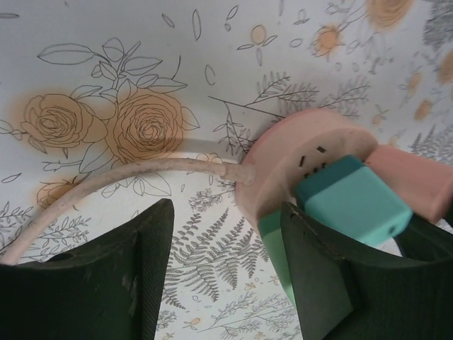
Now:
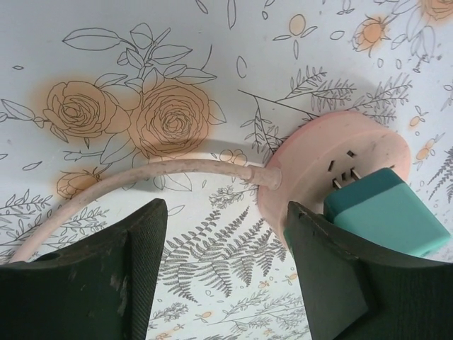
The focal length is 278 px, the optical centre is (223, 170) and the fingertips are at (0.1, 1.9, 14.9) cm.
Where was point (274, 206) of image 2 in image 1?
[249, 201]
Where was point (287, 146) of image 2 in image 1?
[260, 145]
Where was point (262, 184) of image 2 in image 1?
[237, 180]
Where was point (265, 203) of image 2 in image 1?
[242, 201]
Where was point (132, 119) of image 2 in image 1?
[108, 128]
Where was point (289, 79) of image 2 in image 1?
[255, 85]
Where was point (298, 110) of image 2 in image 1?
[266, 113]
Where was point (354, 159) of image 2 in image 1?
[325, 155]
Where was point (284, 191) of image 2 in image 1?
[258, 186]
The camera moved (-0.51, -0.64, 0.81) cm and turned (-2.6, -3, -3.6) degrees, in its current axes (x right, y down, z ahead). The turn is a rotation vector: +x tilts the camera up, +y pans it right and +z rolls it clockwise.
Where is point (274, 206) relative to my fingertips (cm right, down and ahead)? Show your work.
Same point in image 1: (249, 201)
Lens distortion: small, but there's too little parallax to triangulate reliably
Depth by eye ≈ 16.5 cm
Right of the camera = (x - centre x) · depth / focal length = (274 - 223) · 16.5 / 278 = 3.0 cm
Down from the camera = (y - centre y) · depth / focal length = (206 - 170) · 16.5 / 278 = 2.1 cm
Offset = (right, down, depth) - fingertips = (3.0, 2.1, 16.5) - (0.1, 1.9, 14.9) = (2.9, 0.2, 1.6) cm
Is that point where the fingertips would close? maybe
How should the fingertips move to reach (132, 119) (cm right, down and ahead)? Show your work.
Same point in image 1: (108, 128)
Lens distortion: small
With the camera's turn undone = (108, 128) rotated by (2.6, 3, 3.6) degrees = (127, 109)
Shift in y = 109 - 119 = -10 px
Pixels from centre = 109 - 170 = -61 px
Depth = (focal length · move down - pixels from centre · move ahead) / shift = (278 · (-0.64) - (-61) · 0.81) / (-10) = (-177.92 - (-49.41)) / (-10) = -128.51 / (-10) = 12.9 cm
Right of the camera = (x - centre x) · depth / focal length = (132 - 223) · 12.9 / 278 = -4.2 cm
Down from the camera = (y - centre y) · depth / focal length = (119 - 170) · 12.9 / 278 = -2.4 cm
Offset = (right, down, depth) - fingertips = (-4.2, -2.4, 12.9) - (0.1, 1.9, 14.9) = (-4.3, -4.3, -2.0) cm
Is that point where the fingertips would close? no
